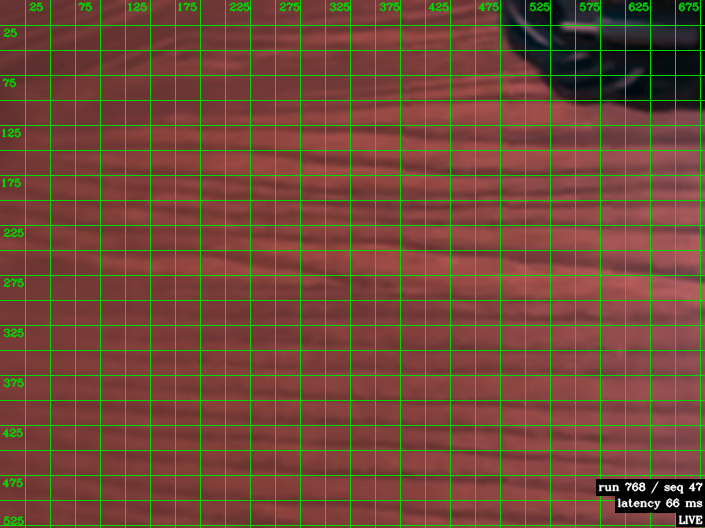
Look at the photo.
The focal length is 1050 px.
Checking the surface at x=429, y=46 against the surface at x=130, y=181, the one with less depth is the surface at x=429, y=46.
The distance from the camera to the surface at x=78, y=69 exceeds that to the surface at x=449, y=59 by 110 mm.
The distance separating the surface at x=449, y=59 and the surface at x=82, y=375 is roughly 216 mm.
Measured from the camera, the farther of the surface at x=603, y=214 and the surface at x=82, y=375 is the surface at x=82, y=375.
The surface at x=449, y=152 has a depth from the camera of 281 mm.
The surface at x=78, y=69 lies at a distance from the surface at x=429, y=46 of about 162 mm.
